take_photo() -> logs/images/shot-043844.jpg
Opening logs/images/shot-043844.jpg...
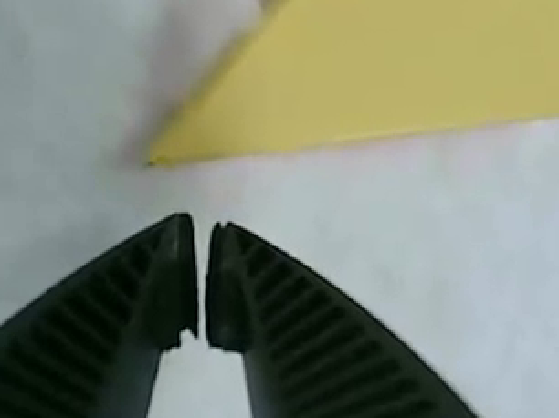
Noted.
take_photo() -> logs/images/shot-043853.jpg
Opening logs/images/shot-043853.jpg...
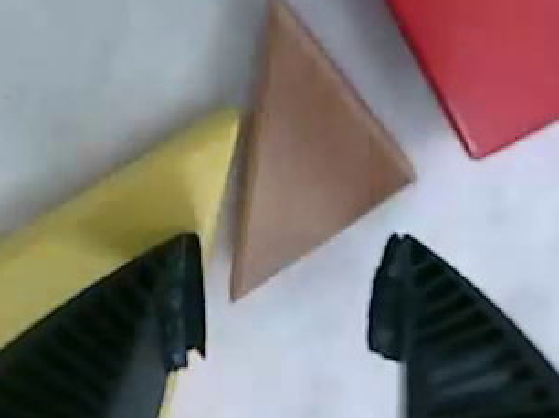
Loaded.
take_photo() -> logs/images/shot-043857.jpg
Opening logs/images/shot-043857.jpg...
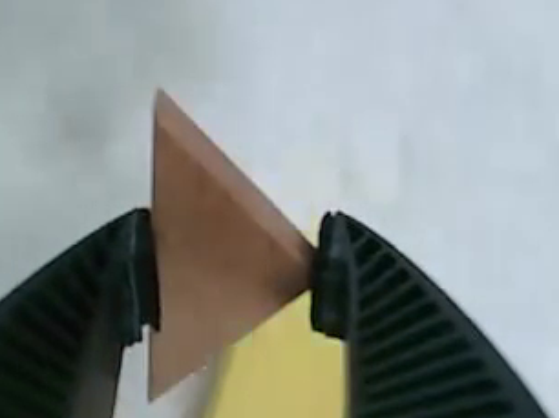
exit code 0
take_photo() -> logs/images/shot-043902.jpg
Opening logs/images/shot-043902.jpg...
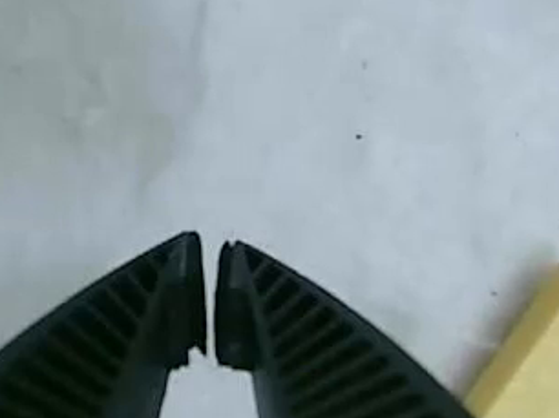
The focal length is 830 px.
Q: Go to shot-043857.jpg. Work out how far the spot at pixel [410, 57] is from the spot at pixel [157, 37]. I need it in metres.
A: I get 0.045 meters.
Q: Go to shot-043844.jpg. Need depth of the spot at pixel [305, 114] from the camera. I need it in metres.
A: Its depth is about 0.133 meters.
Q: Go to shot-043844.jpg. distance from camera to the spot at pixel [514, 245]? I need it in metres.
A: Estimated at 0.155 meters.
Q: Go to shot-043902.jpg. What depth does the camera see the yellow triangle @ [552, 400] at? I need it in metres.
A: Close to 0.172 meters.
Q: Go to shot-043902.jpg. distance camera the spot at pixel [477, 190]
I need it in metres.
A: About 0.166 meters.
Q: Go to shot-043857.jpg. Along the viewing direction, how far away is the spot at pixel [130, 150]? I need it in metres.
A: Depth: 0.156 meters.
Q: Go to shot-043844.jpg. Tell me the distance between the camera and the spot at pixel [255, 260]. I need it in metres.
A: It's 0.117 meters away.
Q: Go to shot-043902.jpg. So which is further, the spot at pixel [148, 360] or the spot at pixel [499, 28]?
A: The spot at pixel [499, 28], it's more distant.
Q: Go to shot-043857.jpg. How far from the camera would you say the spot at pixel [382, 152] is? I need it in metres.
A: Its depth is about 0.158 meters.
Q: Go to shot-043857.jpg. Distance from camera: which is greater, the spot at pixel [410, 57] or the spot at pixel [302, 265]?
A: The spot at pixel [410, 57] is more distant.
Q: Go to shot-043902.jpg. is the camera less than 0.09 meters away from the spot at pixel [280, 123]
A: no
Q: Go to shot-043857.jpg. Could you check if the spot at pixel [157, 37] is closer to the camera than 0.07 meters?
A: no
